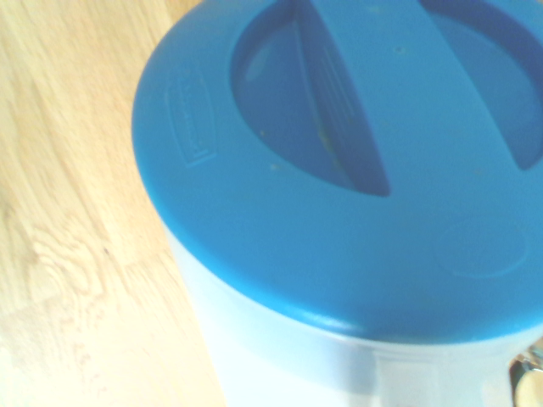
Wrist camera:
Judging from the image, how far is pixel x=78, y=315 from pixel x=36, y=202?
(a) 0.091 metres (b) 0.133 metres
a

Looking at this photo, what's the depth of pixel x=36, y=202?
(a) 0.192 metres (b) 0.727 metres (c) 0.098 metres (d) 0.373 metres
d

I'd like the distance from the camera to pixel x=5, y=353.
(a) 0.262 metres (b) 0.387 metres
b

